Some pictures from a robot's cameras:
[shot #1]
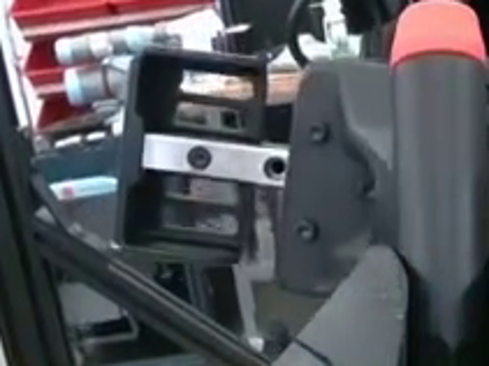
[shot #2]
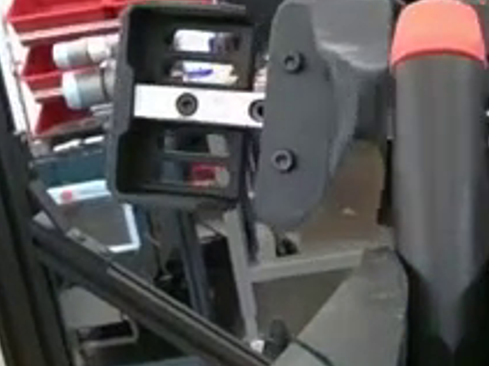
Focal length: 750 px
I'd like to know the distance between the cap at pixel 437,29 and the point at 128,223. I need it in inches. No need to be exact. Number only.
91
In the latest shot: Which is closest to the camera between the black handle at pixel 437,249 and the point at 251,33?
black handle at pixel 437,249
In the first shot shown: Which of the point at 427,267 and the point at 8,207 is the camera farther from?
point at 8,207
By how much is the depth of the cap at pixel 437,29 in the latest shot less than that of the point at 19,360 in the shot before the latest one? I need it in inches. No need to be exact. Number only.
17
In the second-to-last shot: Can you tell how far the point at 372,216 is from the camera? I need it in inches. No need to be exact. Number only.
7
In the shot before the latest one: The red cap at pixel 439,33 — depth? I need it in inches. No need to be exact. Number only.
4
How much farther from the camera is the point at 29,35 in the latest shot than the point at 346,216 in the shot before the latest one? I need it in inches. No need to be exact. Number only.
144
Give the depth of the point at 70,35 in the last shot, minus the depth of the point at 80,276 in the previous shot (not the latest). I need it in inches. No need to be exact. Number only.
130
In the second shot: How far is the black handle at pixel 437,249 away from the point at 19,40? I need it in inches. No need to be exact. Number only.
157
